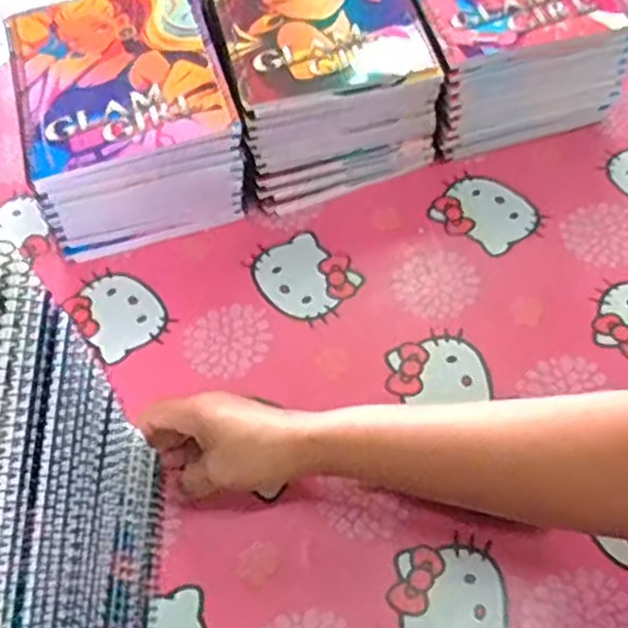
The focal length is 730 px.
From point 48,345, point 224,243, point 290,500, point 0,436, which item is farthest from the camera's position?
point 224,243

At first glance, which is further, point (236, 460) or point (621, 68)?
point (621, 68)

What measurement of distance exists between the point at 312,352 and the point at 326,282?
0.212ft

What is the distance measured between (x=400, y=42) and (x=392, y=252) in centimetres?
16.4

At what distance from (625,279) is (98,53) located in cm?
45.2

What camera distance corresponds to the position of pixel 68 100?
1.811 feet

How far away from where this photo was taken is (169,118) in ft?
1.76

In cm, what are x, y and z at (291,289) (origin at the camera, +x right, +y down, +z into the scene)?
(-1.7, -2.0, 59.0)

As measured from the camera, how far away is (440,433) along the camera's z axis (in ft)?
1.32

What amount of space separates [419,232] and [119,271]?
252 mm

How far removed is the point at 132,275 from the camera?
24.02 inches

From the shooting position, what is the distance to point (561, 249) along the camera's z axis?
595 millimetres

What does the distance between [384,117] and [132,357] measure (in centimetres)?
27.5

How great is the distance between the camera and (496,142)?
2.071 feet

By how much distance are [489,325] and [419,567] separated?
0.621 feet

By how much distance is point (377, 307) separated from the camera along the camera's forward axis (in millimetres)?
578

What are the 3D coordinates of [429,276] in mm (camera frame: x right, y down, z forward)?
(93, -30, 587)

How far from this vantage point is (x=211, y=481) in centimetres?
45.5

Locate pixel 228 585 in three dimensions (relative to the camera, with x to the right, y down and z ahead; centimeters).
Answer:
(-5.5, 17.5, 48.1)

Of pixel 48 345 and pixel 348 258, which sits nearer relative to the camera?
pixel 48 345

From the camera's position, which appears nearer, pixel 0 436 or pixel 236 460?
pixel 0 436

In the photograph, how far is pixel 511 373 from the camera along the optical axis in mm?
545

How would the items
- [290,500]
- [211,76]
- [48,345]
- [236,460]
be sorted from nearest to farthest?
[48,345]
[236,460]
[290,500]
[211,76]
